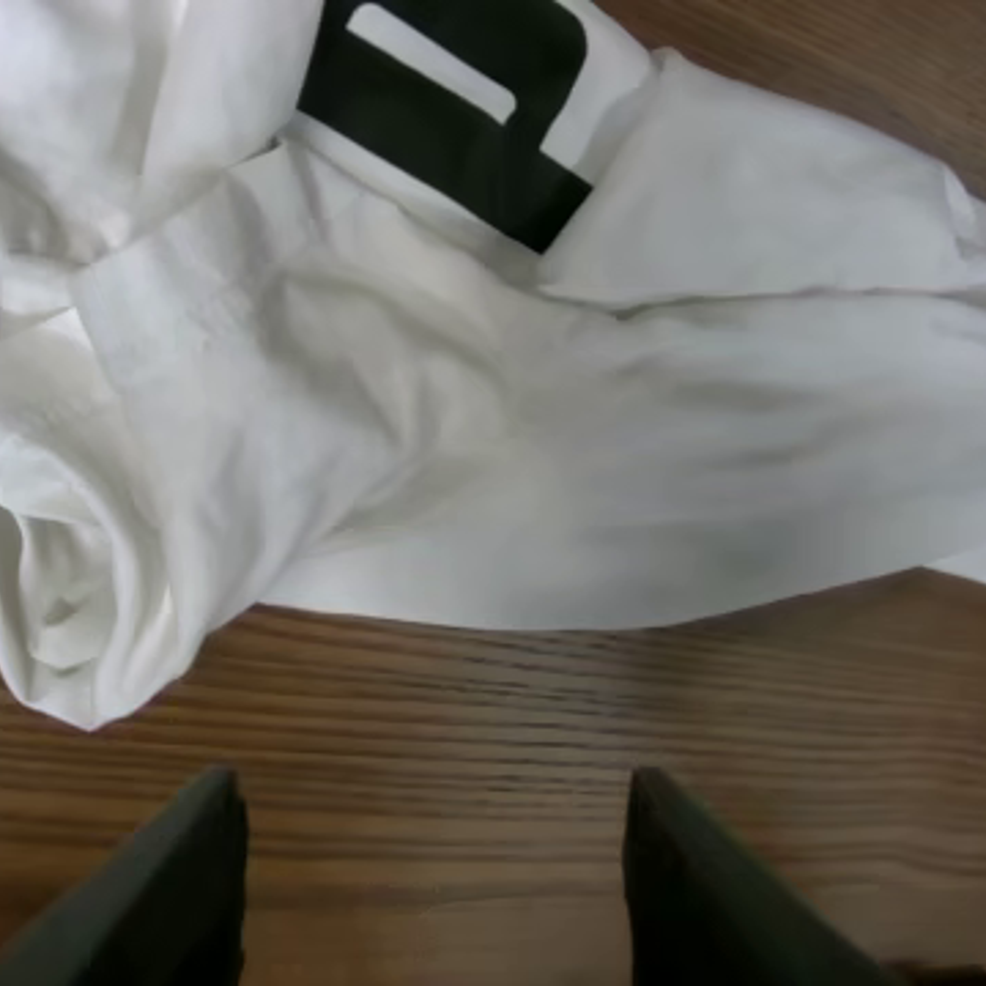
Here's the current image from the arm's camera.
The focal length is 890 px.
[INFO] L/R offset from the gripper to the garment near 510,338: Right by 0.02 m.
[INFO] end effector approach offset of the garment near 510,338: 0.15 m.
